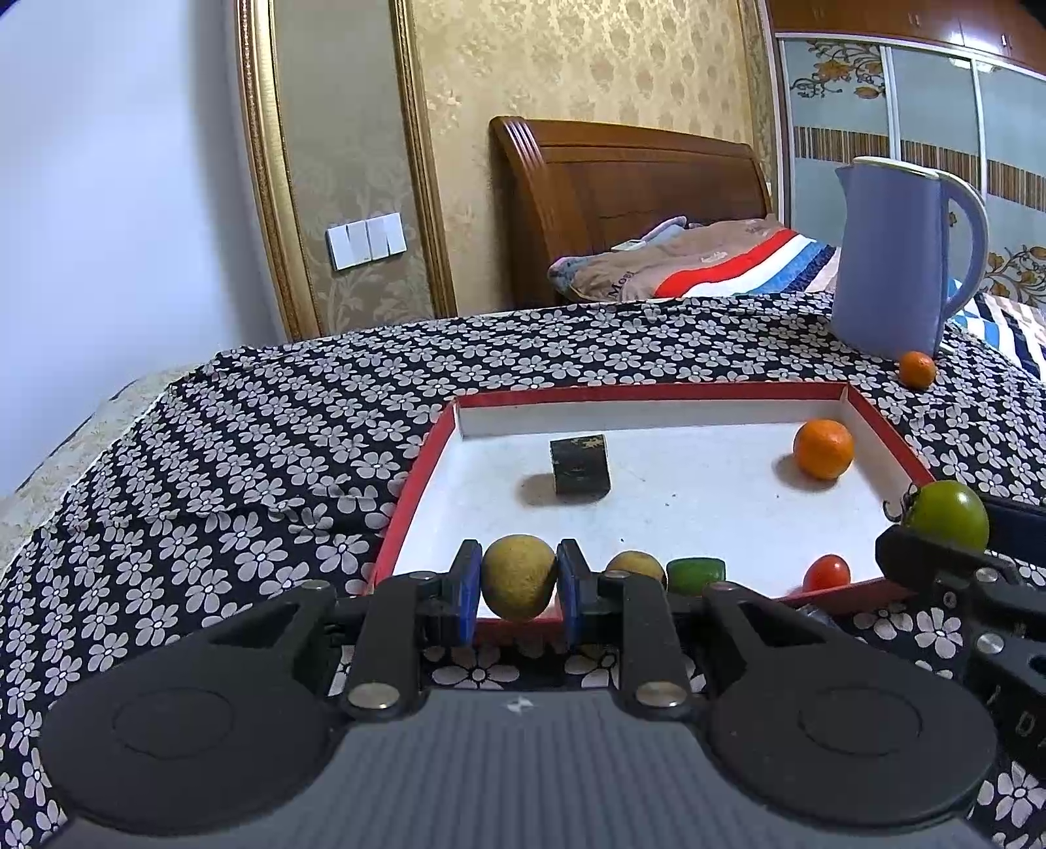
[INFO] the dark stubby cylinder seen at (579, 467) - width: 33 millimetres
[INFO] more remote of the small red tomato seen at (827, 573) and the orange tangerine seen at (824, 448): the orange tangerine
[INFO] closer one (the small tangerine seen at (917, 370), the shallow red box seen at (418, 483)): the shallow red box
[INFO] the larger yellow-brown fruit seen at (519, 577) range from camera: 134 millimetres
